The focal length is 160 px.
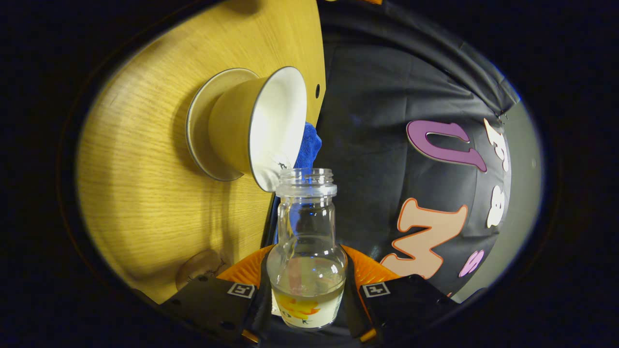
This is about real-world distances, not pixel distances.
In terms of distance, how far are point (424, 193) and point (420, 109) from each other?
359 mm

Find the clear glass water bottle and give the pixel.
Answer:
(306,241)

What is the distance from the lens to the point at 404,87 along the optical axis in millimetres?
406

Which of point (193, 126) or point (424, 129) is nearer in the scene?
point (193, 126)

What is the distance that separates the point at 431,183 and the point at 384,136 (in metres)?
0.247

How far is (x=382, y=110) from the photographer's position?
46.8 cm

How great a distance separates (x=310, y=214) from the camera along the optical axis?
0.097 m

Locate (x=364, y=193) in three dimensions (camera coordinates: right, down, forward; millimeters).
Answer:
(165, 53, 450)

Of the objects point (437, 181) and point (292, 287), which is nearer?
point (292, 287)

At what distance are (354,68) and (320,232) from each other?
63.0 centimetres

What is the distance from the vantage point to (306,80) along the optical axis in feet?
1.126

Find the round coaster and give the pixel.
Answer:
(200, 263)

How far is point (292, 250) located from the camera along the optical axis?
0.309 ft

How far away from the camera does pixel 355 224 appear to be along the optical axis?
438mm

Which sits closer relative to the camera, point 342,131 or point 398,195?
point 398,195

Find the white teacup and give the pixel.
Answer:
[261,126]

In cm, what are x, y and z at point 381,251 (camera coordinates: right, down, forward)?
(22.3, 26.4, 40.2)

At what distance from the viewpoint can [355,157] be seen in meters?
0.479

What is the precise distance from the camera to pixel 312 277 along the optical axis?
0.080 meters

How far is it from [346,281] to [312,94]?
0.498m
